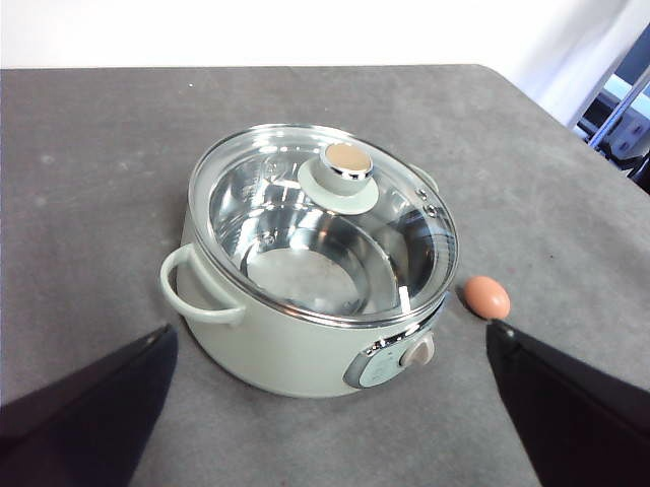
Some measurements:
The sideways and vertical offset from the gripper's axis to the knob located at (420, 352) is 0.073 m to the right and 0.146 m down.
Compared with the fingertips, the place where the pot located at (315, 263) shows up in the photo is higher.
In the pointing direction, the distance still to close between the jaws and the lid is 0.376 m.
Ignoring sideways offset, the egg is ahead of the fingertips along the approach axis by 0.366 m.
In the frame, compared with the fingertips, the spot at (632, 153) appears higher.
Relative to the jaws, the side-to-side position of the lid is 0.005 m to the left.
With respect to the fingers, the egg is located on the right.
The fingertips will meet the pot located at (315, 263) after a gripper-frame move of 0.019 m to the left, 0.127 m down and 0.356 m forward.
